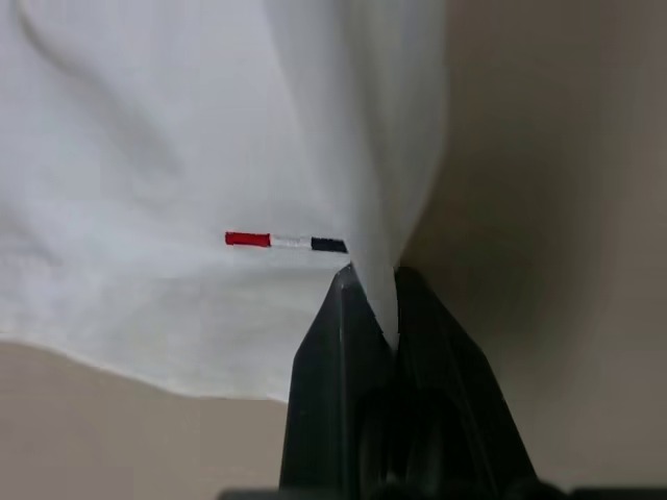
Tell me the distance from the viewpoint to the spot at pixel [180, 169]. I need it in cm. Number only.
9.6

Quick one: the spot at pixel [286, 250] or the spot at pixel [386, 365], which is farther out from the camera?
spot at pixel [286, 250]

Verify: the spot at pixel [245, 197] has smaller depth from the camera than the spot at pixel [149, 319].
Yes

Work out how far the spot at pixel [427, 304] is from the camera's viewpoint. I need it in cm. Number only.
7.1

The spot at pixel [77, 327] is how far from the camera? I need it in cm. Number only.
12.5

Estimate, in the real 3D scene, the distance from the spot at pixel [180, 169] to the spot at pixel [149, 319]. I need it in cm. Number only.
4.6

